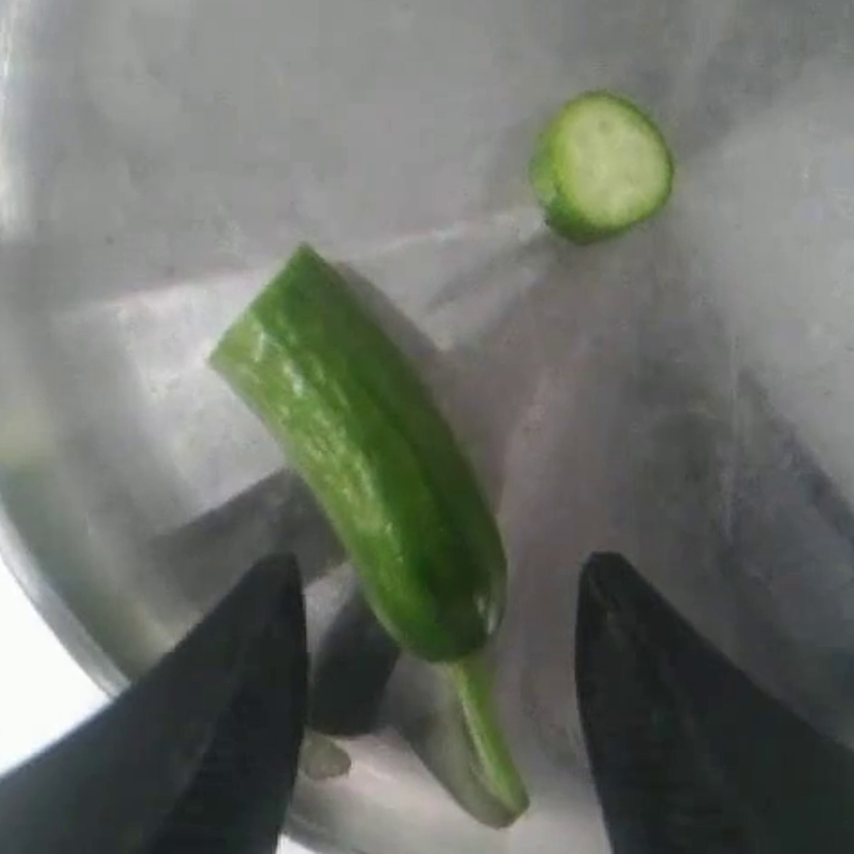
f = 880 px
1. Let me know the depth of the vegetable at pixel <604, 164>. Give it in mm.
154 millimetres.
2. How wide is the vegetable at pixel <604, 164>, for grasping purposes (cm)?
2.4 centimetres.
